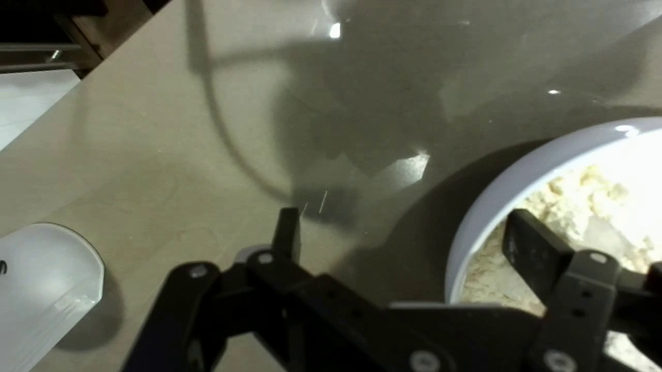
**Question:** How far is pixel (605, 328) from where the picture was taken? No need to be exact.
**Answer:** approx. 0.08 metres

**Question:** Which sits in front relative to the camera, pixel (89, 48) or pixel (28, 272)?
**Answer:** pixel (28, 272)

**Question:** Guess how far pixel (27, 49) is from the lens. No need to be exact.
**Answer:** approx. 0.92 metres

